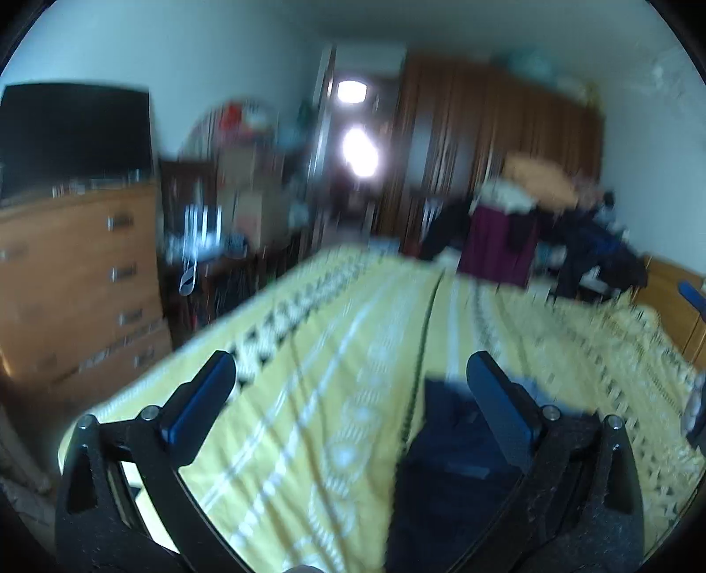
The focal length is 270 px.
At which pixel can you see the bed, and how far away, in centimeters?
[336, 353], 55.9 centimeters

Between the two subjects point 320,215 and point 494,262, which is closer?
point 494,262

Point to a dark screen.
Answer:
[75,132]

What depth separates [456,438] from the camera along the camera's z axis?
0.37m

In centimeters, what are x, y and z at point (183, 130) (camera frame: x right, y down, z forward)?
(-93.2, -86.3, 113.0)

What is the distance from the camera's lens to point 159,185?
3.524 feet

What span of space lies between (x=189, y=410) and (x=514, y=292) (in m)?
1.37

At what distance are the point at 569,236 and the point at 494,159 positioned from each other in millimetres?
777

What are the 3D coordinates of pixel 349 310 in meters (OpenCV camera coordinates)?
(0.001, 0.071, 0.748)

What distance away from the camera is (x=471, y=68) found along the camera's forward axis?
1.39 meters

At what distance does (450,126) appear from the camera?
1.62 m

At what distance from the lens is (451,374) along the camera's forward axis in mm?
543

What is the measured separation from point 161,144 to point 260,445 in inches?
58.20

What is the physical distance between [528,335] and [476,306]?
0.23 metres

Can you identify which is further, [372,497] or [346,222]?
[346,222]

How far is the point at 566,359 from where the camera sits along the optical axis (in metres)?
0.63

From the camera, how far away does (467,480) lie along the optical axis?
290 mm

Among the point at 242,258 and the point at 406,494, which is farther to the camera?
the point at 242,258

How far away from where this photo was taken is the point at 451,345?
653 mm
